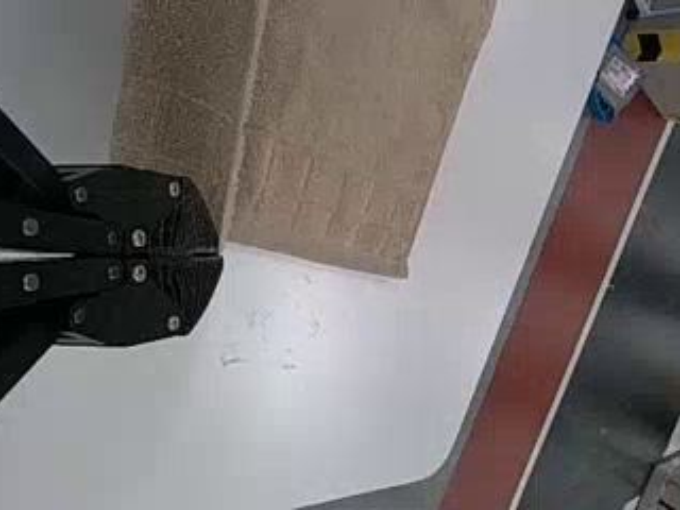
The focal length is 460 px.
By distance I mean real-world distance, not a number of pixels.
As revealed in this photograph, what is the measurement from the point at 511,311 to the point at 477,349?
1.751 meters

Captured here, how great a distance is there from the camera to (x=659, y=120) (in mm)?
2487

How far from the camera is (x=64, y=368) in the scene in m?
0.267

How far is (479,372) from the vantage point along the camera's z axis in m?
0.522

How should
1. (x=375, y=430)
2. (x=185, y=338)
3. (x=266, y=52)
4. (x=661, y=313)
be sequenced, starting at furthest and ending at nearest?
(x=661, y=313)
(x=375, y=430)
(x=185, y=338)
(x=266, y=52)

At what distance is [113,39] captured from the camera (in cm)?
23.4

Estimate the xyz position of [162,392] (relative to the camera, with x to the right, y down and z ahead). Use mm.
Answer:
(-113, 88, 305)

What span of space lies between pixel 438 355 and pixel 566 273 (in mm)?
2174

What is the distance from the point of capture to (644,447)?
4599mm

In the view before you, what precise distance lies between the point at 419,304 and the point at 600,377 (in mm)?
3358

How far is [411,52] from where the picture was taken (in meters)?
0.327

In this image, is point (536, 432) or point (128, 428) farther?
point (536, 432)

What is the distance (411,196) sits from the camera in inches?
14.64

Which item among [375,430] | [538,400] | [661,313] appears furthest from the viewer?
[661,313]

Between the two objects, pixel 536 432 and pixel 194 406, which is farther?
pixel 536 432

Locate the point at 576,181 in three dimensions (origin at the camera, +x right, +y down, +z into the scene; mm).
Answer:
(1137, -352, 2126)

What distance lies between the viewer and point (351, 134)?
0.320 m

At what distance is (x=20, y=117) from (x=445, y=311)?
0.362 m

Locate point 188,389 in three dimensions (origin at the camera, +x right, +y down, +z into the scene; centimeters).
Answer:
(-10.0, 9.0, 31.5)

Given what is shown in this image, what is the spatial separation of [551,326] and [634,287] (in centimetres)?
108.3

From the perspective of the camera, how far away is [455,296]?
456mm

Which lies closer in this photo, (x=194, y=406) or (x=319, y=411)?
(x=194, y=406)

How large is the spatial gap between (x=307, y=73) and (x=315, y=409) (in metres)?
0.263
